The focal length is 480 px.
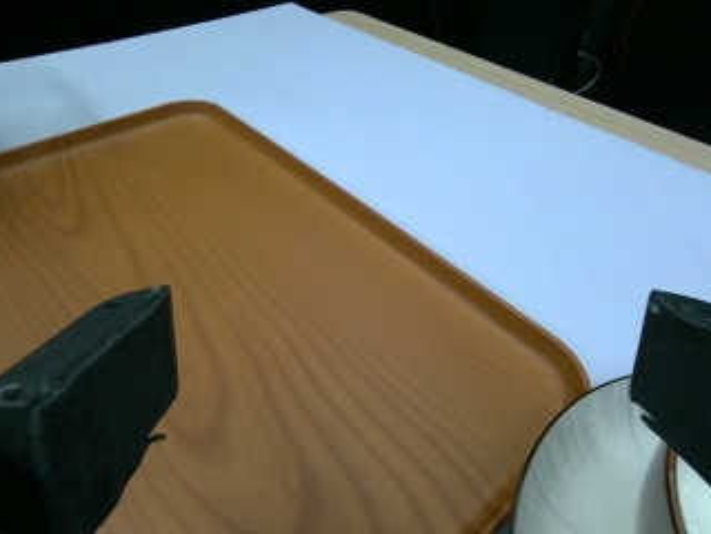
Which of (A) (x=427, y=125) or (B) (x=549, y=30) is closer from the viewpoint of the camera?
(A) (x=427, y=125)

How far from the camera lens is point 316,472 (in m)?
0.19

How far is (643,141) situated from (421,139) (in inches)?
8.28

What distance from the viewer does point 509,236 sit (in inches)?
11.94

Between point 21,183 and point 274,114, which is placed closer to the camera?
point 21,183

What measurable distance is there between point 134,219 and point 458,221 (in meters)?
0.21

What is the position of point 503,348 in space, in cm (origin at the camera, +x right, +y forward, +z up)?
(7.2, 23.6, -4.0)

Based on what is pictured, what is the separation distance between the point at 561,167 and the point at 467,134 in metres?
0.08

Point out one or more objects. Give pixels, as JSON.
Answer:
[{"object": "tray", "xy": [163, 277]}]

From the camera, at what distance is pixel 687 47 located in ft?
4.55

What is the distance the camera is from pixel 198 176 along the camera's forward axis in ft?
1.12

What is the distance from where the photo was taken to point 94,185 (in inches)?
13.08

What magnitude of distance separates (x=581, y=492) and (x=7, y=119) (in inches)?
19.18

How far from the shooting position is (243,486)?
0.610ft

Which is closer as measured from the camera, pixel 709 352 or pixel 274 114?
pixel 709 352

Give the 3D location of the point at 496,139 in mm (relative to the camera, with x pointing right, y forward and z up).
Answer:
(115, 393, 104)

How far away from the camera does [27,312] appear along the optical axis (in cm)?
24.8

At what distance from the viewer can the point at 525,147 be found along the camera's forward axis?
384 mm
